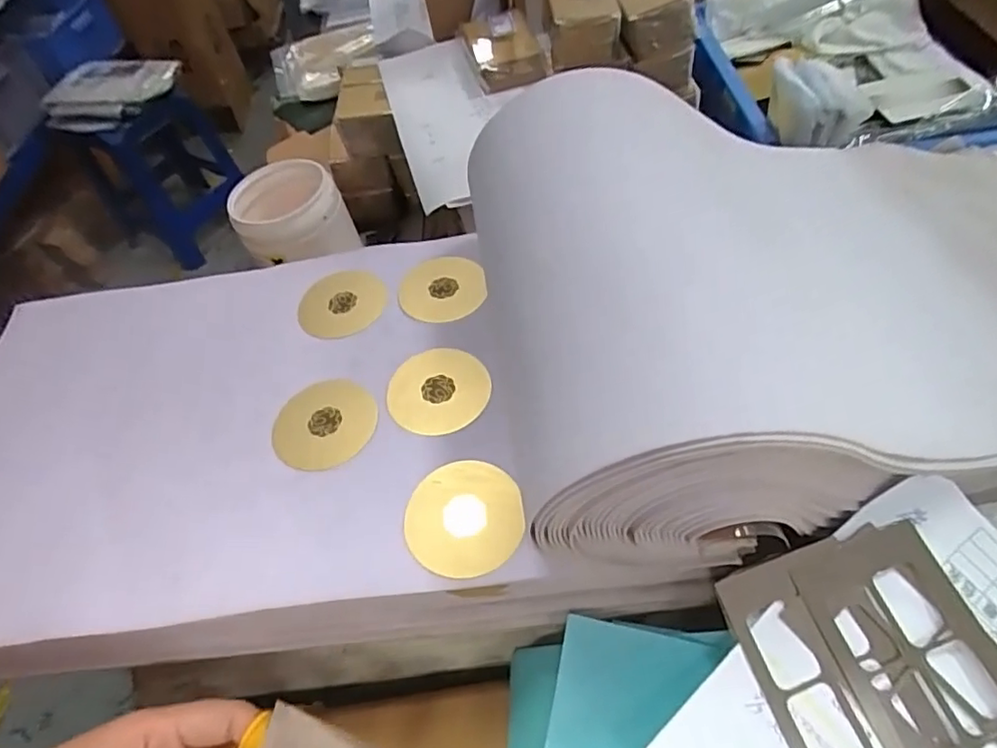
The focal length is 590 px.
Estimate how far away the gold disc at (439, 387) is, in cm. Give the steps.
Edge pixels: (386, 392), (491, 392)
Physical span ~ 6.1 cm
Apparent span = 491 - 386 = 105 px
Depth = focal length * physical span / apparent span = 590 * 6.1 / 105 = 34.3 cm
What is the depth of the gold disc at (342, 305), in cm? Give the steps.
Edge pixels: (298, 305), (386, 305)
Physical span ~ 5.9 cm
Apparent span = 386 - 298 = 88 px
Depth = focal length * physical span / apparent span = 590 * 5.9 / 88 = 39.6 cm
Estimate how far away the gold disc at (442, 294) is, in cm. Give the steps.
Edge pixels: (398, 289), (486, 289)
Physical span ~ 5.9 cm
Apparent span = 486 - 398 = 88 px
Depth = focal length * physical span / apparent span = 590 * 5.9 / 88 = 39.6 cm
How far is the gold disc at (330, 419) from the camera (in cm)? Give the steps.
Edge pixels: (273, 425), (376, 425)
Physical span ~ 5.9 cm
Apparent span = 376 - 273 = 103 px
Depth = focal length * physical span / apparent span = 590 * 5.9 / 103 = 33.8 cm
